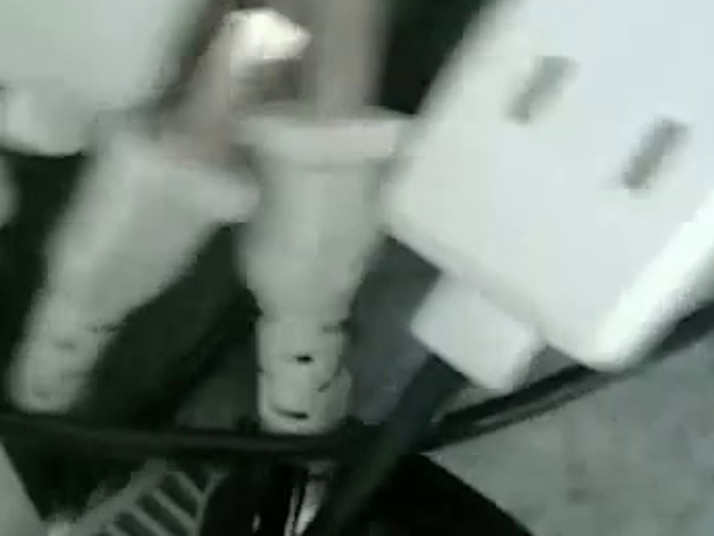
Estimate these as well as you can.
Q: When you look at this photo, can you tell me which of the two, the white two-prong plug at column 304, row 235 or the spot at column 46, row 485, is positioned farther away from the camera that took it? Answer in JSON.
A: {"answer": "spot at column 46, row 485"}
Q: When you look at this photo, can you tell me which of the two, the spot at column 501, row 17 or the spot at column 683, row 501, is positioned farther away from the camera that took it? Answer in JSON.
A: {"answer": "spot at column 683, row 501"}
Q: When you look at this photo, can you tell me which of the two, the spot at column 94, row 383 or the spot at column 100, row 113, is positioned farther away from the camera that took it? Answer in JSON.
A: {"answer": "spot at column 94, row 383"}
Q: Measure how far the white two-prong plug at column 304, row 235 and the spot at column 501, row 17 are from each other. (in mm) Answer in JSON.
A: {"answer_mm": 31}
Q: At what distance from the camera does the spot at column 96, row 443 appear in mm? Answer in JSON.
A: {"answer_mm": 121}
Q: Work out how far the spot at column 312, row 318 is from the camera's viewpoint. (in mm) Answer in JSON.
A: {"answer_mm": 112}
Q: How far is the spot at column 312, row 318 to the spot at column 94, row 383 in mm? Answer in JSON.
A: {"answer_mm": 36}
